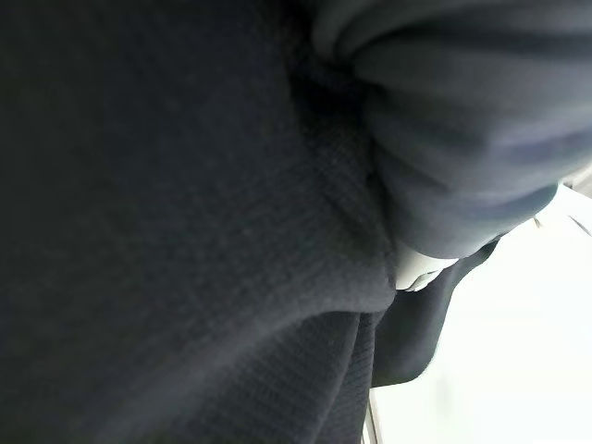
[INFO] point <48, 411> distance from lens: 37 mm
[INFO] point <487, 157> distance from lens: 50 mm
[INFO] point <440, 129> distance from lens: 52 mm
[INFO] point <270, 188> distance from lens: 54 mm
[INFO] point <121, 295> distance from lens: 40 mm
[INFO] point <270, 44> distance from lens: 53 mm
